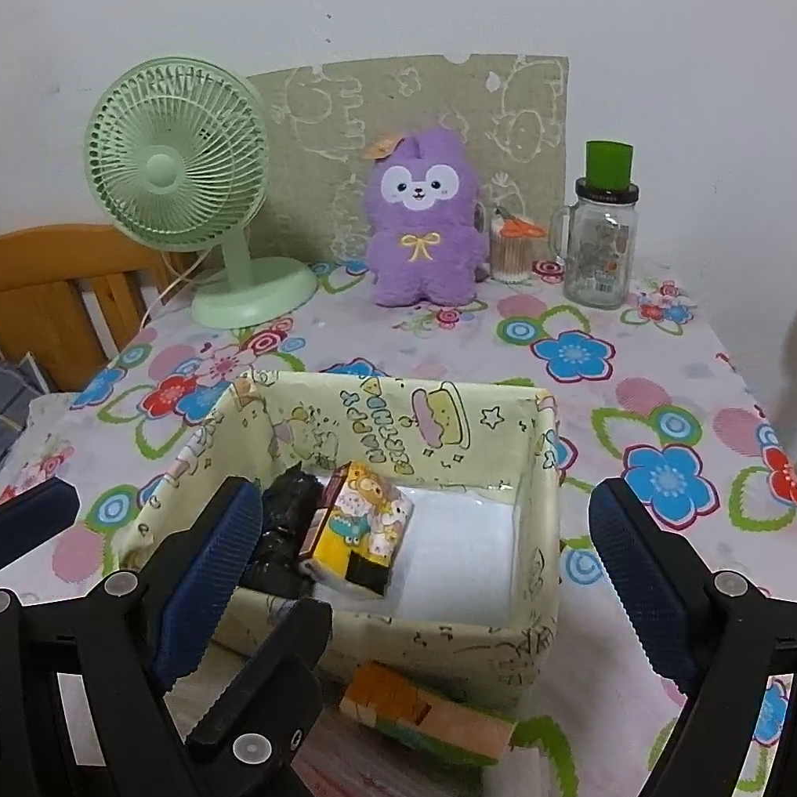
(1) Is the pale yellow cartoon-print fabric box at column 443, row 435 a place that the purple plush reaches by moving closer to the camera or farther from the camera?
A) closer
B) farther
Solution: A
(2) Would the robot find the purple plush narrow enough for its fingers, which open to 200 millimetres?
A) No
B) Yes
Solution: B
(3) The pale yellow cartoon-print fabric box at column 443, row 435 doesn't move. Which direction in the frame, up or down, does the purple plush have to travel to reach it?
A) up
B) down
Solution: B
